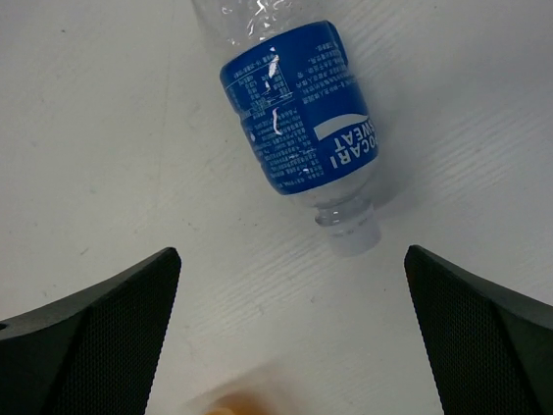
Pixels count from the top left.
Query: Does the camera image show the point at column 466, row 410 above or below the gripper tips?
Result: below
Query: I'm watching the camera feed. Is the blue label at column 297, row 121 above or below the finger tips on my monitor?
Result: above
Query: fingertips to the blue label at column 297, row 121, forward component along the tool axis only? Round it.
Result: 5 cm
